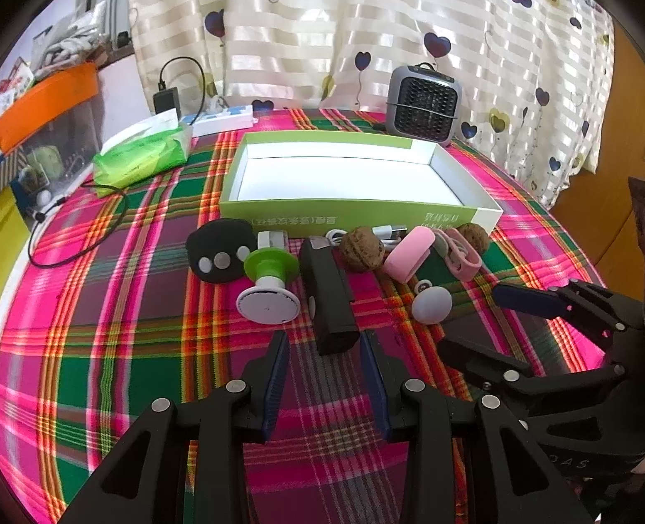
measured depth of pixel (353, 327): 12 centimetres
closer one (pixel (310, 426), pixel (192, 322)): pixel (310, 426)
camera range to pixel (133, 397): 10 centimetres
camera range to pixel (495, 261): 20 centimetres
pixel (531, 304)/pixel (122, 237) closer to camera: pixel (531, 304)
